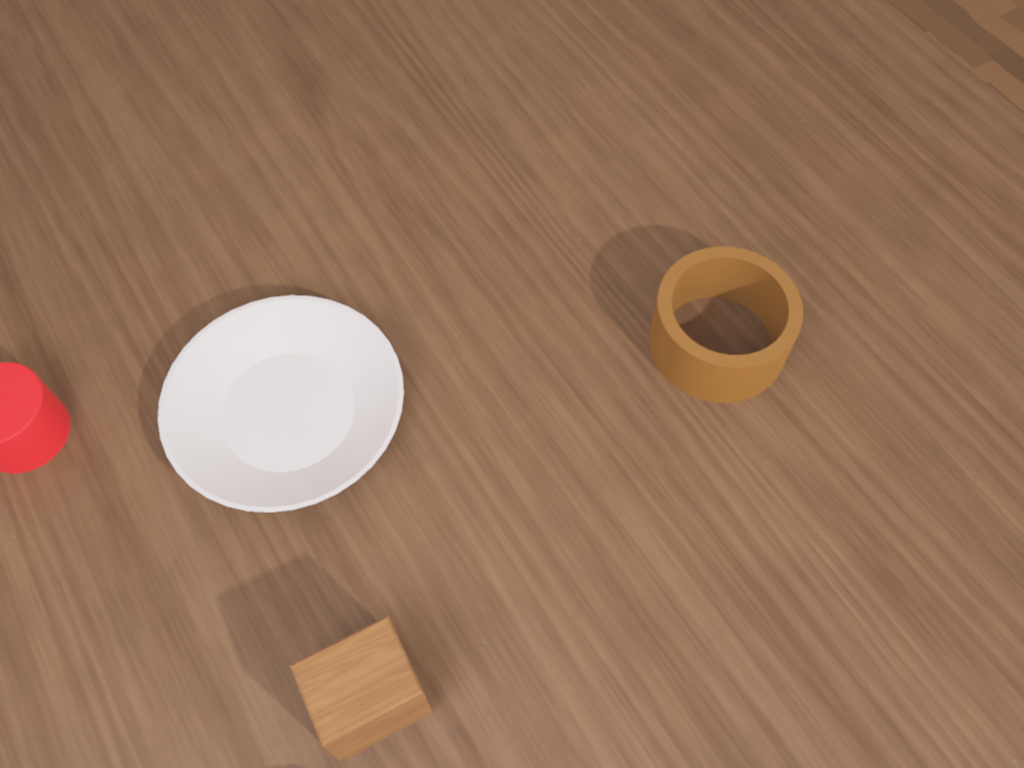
depth of the plate seen at <280, 403>
Use cm. A rough figure will do. Digits only.
64
Quick one: depth of the spot at <229, 270> in cm? A rough figure will do. Digits only.
70
Tell me if the block seen at <360, 690> is nearer to the camera than 40 cm. (yes/no)
no
